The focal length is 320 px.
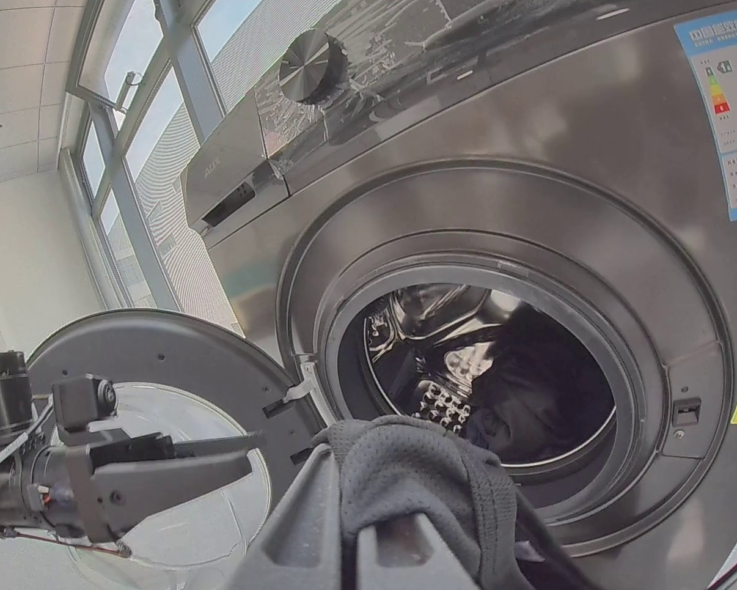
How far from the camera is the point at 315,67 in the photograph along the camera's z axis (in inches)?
7.75

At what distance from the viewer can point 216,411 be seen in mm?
340

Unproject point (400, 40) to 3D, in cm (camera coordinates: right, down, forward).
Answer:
(2.4, -16.2, 16.8)

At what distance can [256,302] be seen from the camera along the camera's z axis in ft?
1.273

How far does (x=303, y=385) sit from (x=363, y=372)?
0.080m

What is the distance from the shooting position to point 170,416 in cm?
31.3

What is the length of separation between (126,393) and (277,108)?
1.150 feet

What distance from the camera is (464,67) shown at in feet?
0.529

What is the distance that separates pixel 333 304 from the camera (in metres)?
0.319

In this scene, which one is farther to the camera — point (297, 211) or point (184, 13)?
point (184, 13)

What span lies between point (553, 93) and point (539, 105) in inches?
0.41

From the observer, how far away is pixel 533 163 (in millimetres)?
171

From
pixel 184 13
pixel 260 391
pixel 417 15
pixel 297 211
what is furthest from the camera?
pixel 184 13

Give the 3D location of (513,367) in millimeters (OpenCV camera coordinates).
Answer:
(193, 98, 405)

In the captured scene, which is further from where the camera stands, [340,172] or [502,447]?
[502,447]

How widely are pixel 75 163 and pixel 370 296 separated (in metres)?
4.421

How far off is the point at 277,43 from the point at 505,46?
1309 mm

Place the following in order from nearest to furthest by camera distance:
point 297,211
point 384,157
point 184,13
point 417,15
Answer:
point 417,15 < point 384,157 < point 297,211 < point 184,13

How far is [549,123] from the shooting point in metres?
0.155

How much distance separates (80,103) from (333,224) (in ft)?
12.191

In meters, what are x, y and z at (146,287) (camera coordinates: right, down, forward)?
(-2.083, -0.048, 2.578)

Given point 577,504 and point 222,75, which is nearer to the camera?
point 577,504

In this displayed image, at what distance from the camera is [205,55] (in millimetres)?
1221
